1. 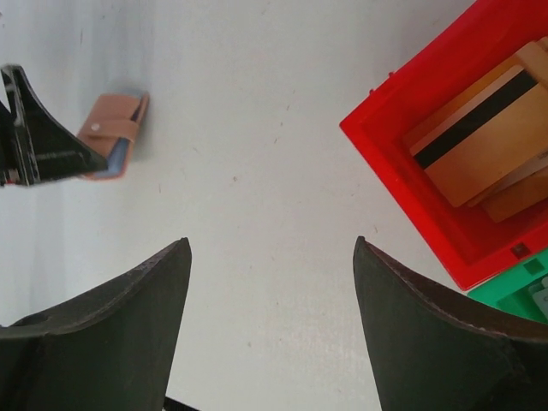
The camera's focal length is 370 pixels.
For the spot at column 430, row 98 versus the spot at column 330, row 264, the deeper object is the spot at column 330, row 264.
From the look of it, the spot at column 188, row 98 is 39.3 centimetres from the camera.
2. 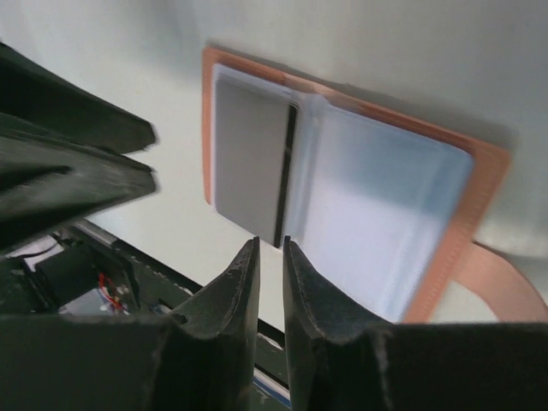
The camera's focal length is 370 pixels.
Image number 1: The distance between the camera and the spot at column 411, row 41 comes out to 28.0 centimetres.
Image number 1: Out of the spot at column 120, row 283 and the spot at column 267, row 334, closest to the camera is the spot at column 120, row 283.
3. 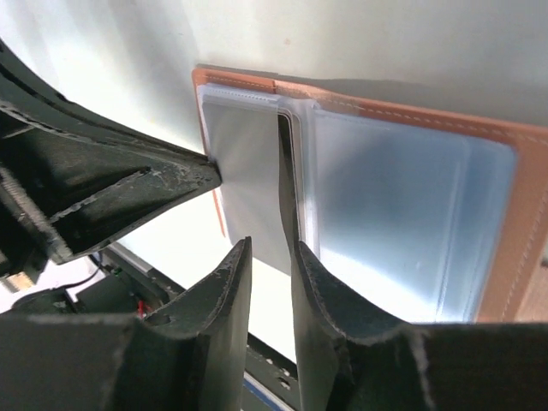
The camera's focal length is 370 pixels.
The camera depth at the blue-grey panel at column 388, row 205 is 13.1 centimetres.
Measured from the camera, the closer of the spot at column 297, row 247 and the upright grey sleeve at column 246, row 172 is the spot at column 297, row 247.
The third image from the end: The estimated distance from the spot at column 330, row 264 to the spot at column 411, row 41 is 18.7 centimetres.
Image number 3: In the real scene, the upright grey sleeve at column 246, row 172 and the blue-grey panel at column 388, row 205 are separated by 7.5 centimetres, point to point.
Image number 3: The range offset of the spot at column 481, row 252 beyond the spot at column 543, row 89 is 2.5 centimetres.
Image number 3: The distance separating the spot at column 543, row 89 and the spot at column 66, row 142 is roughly 16.8 centimetres.
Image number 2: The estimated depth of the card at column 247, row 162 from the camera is 21.2 centimetres.
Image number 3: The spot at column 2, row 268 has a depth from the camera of 15.0 centimetres.
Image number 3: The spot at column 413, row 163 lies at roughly 11.8 centimetres from the camera.
